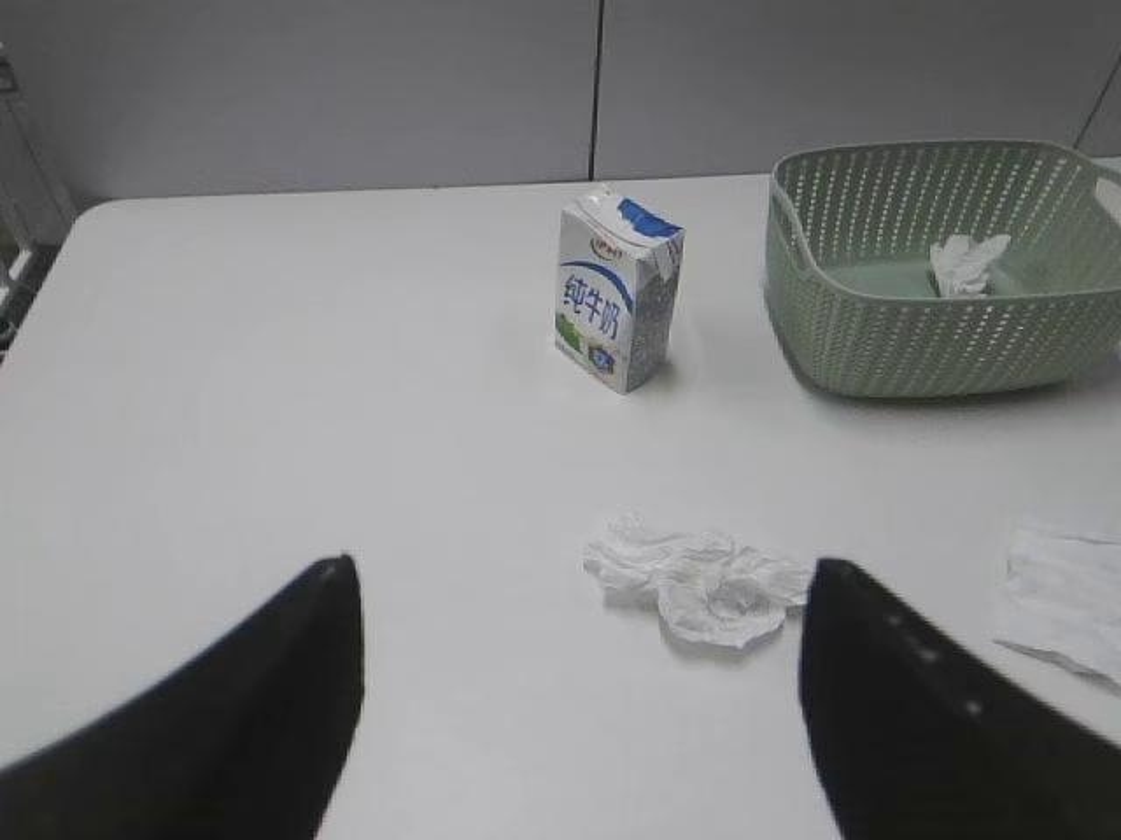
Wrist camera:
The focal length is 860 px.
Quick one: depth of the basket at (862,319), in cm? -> roughly 46.2 centimeters
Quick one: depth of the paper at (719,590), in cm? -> roughly 41.6 centimeters
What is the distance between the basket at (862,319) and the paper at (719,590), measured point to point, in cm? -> roughly 16.6 centimeters
